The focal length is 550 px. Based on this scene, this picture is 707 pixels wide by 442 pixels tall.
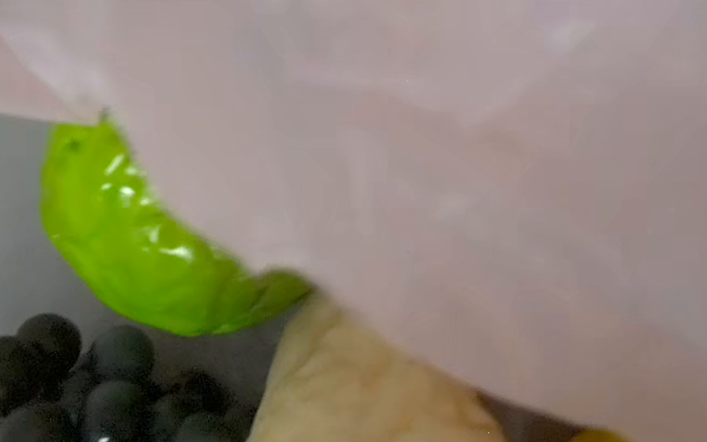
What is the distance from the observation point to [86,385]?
0.142 meters

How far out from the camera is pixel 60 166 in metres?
0.112

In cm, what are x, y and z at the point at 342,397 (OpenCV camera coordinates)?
(-0.3, 3.3, 10.4)

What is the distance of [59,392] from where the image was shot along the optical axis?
143 mm

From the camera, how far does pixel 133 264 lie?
4.46 inches

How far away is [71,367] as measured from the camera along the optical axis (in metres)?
0.152

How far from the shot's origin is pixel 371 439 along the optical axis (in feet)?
0.326

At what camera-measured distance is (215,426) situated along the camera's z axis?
127 millimetres

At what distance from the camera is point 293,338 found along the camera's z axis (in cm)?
11.9

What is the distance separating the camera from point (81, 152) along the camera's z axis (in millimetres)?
109
